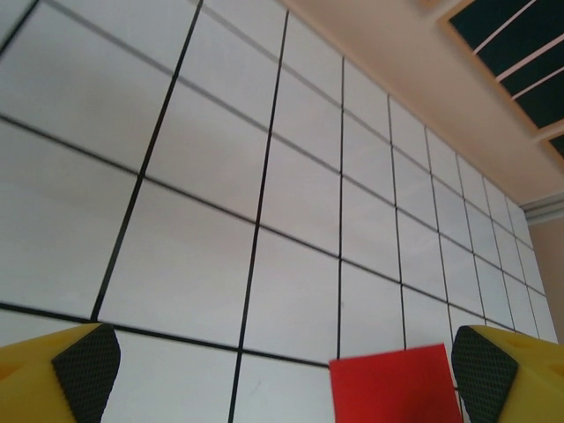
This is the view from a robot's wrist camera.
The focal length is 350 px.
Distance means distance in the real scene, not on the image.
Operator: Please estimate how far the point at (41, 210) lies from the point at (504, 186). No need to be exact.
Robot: 0.84 m.
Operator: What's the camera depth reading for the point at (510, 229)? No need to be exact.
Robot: 0.70 m.
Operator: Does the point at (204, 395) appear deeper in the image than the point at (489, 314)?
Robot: No.
